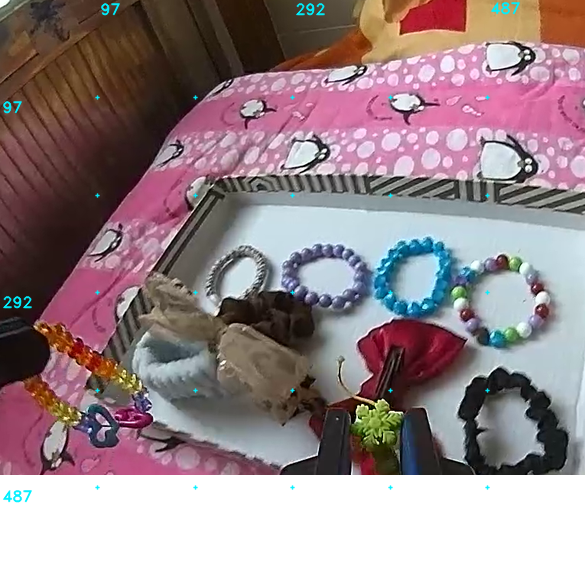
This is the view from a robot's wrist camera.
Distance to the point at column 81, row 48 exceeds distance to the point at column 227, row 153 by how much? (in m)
about 0.081 m

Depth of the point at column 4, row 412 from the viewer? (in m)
about 0.378 m

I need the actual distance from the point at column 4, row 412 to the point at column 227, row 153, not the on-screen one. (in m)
about 0.355 m

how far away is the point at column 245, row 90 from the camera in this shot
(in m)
about 0.598 m

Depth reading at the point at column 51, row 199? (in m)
about 0.592 m

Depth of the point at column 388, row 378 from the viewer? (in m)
about 0.255 m

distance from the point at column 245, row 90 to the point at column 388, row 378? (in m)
about 0.454 m

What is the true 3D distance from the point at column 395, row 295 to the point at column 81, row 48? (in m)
about 0.563 m

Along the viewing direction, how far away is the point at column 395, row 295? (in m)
about 0.318 m

